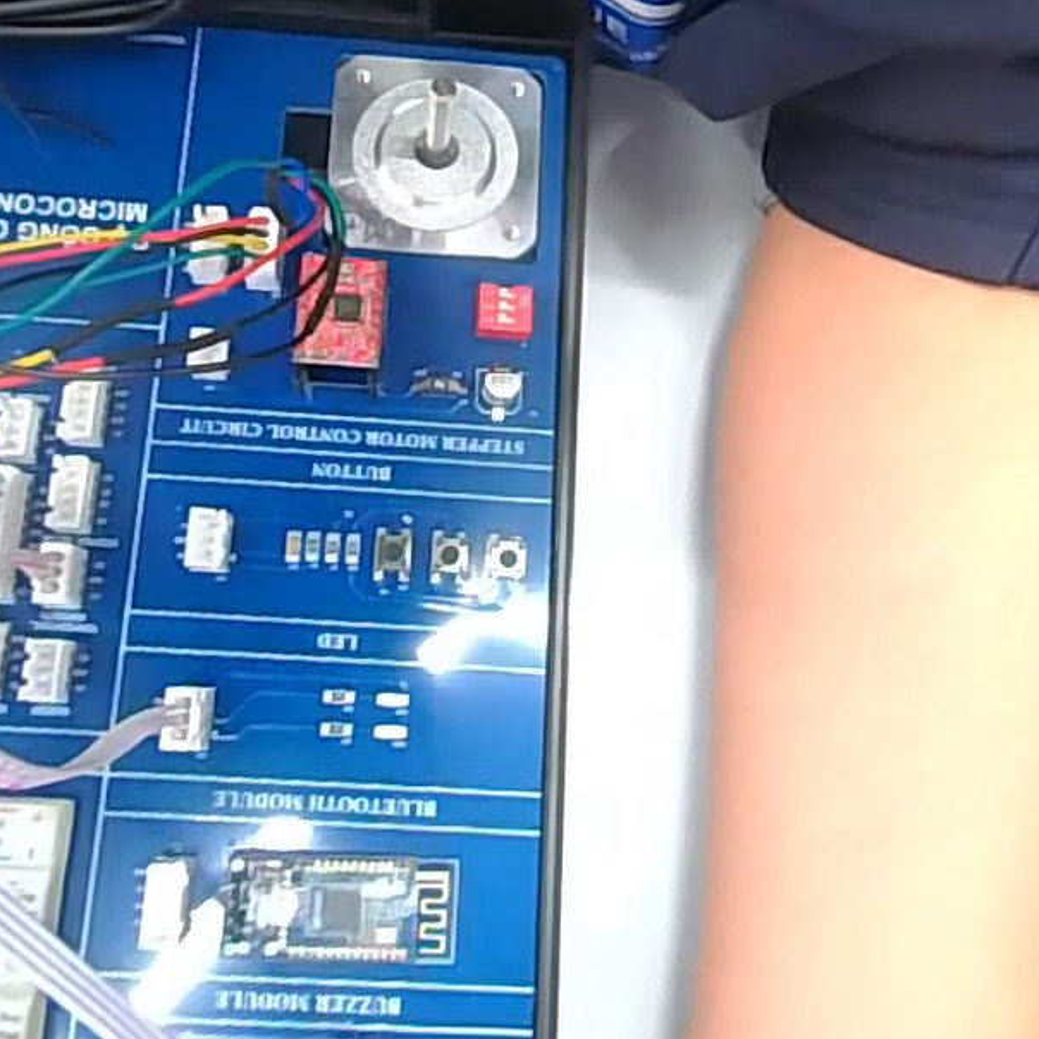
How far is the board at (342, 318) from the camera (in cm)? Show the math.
Endpoints: (346, 255), (346, 370)
Physical size: about 2.1 cm
Apparent size = 370 - 255 = 115 px
Focal length: about 1060 px
Distance = focal length * physical size / apparent size = 1060 * 2.1 / 115 = 19.4 cm
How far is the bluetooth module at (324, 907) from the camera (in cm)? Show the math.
Endpoints: (223, 902), (454, 910)
Physical size: about 3.8 cm
Apparent size = sqrt((454 - 223)^2 + (910 - 902)^2) = 231 px
Distance = focal length * physical size / apparent size = 1060 * 3.8 / 231 = 17.4 cm
